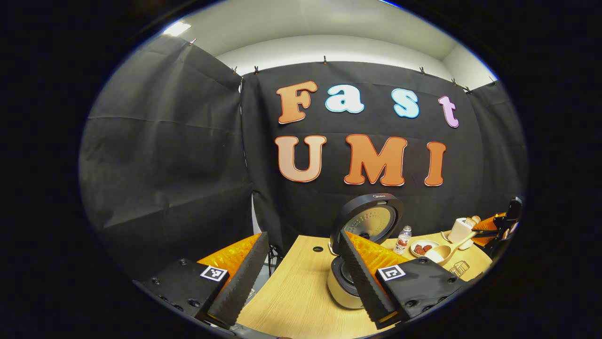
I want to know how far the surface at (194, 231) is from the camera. 51.8 centimetres or so.
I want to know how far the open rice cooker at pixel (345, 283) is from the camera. 31.2 centimetres or so.
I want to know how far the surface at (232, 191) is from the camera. 84.8 centimetres or so.
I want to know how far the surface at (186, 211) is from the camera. 49.6 centimetres or so.
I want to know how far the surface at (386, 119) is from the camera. 73.5 centimetres or so.
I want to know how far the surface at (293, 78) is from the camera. 88.4 centimetres or so.
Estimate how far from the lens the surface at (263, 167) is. Somewhere near 103.3 centimetres.
